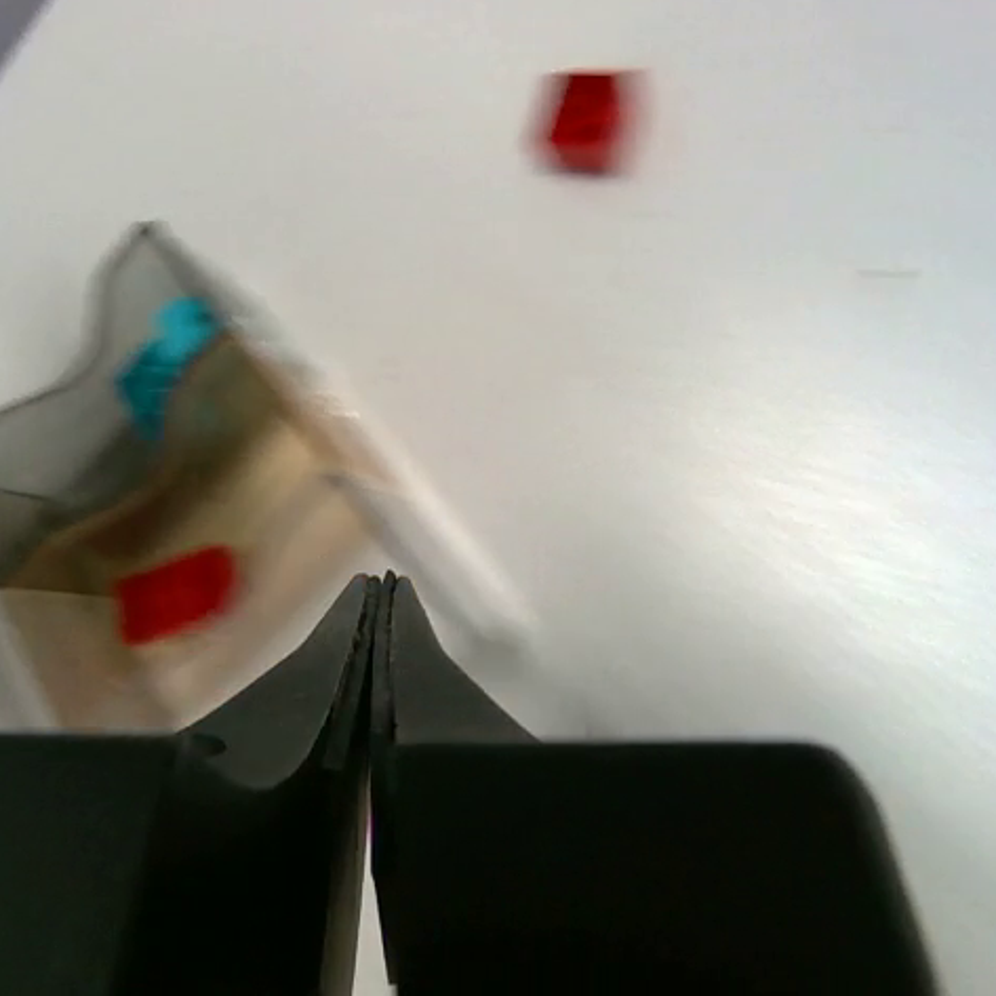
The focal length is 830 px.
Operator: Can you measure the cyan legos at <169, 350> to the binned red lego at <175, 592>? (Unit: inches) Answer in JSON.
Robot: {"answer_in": 4.4}
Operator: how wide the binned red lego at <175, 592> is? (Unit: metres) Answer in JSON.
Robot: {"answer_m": 0.033}
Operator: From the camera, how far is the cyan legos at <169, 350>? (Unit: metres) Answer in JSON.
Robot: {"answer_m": 0.378}
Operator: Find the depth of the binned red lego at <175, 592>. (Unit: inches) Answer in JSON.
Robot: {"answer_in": 14.5}
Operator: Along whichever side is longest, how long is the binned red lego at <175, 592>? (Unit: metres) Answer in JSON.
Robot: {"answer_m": 0.061}
